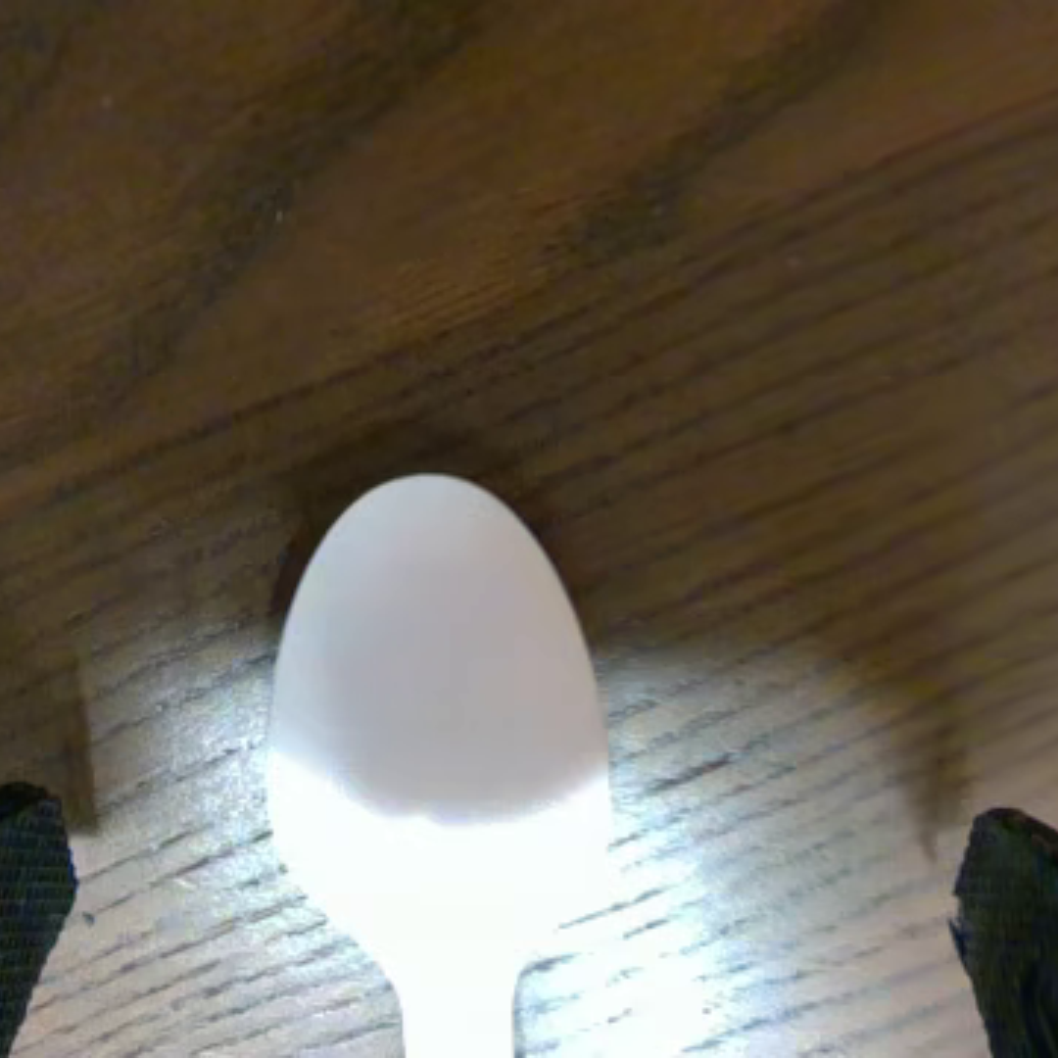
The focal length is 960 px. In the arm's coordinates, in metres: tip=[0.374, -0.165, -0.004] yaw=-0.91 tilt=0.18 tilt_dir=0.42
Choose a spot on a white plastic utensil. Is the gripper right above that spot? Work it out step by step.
White plastic utensil: at (439, 797)
Going straight down, the gripper lands at: (503, 867)
Gap right in the picture ≈ -0.006 m
Gap up in the picture ≈ 0.009 m
Picture right, in the arm's axes = (cos(yaw), sin(yaw)) = (cos(-0.91), sin(-0.91)) = (0.614, -0.790)
Picture up, in the arm's axes = (-sin(yaw), cos(yaw)) = (0.790, 0.614)
Move = gap right × picture right + gap up × picture up = -0.006 × (0.614, -0.790) + 0.009 × (0.790, 0.614) = (0.003, 0.010) m
New position = tip + move = (0.374, -0.165) + (0.003, 0.010) = (0.377, -0.155) m
Distance to move = √(0.003² + 0.010²) = 0.010 m
Lined up (within 0.02 m)? 0.010 < 0.02, so yes
